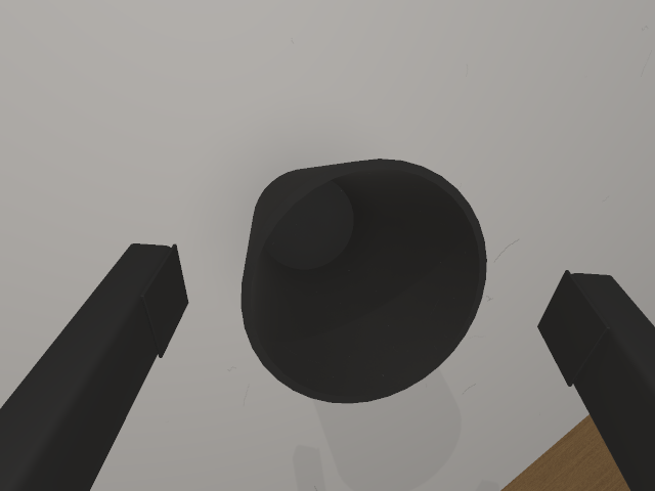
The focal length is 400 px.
Quick one: depth of the cup near (360, 277)?
A. 0.209 metres B. 0.919 metres C. 0.100 metres D. 0.438 metres
A. 0.209 metres
Need depth of the spot at pixel (469, 271) from the camera.
A. 0.963 metres B. 0.275 metres C. 0.515 metres D. 0.147 metres
D. 0.147 metres
Could you estimate how far the spot at pixel (397, 319) is from the camera?
A. 0.041 metres B. 0.174 metres C. 0.084 metres
B. 0.174 metres
Find the depth of the spot at pixel (125, 0).
A. 0.177 metres B. 0.264 metres
A. 0.177 metres
Could you check which is nearer to the camera, the spot at pixel (125, 51) or the spot at pixel (245, 405)?
A. the spot at pixel (125, 51) B. the spot at pixel (245, 405)
A. the spot at pixel (125, 51)
camera to the spot at pixel (87, 8) distance pls
A. 0.052 metres B. 0.174 metres C. 0.318 metres D. 0.096 metres
B. 0.174 metres
Range to the spot at pixel (320, 278)?
A. 0.152 metres B. 0.223 metres C. 0.103 metres D. 0.326 metres
B. 0.223 metres
Compute the norm of the vector from the spot at pixel (245, 405) to the cup near (360, 277).
A. 0.056 metres B. 0.118 metres
B. 0.118 metres
